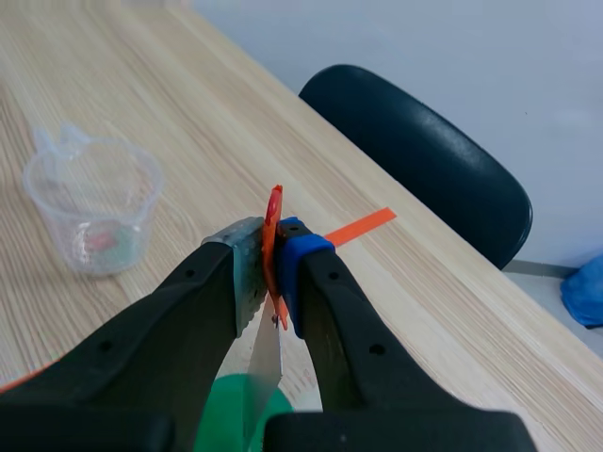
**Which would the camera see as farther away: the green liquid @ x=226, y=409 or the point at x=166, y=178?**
The point at x=166, y=178

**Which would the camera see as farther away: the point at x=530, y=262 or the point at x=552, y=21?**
The point at x=530, y=262

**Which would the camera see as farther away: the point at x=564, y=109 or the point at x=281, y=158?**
The point at x=564, y=109

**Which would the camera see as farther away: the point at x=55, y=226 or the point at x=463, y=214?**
The point at x=463, y=214

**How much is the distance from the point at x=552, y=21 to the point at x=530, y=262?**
1017 mm

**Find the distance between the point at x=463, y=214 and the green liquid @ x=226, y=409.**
419 mm

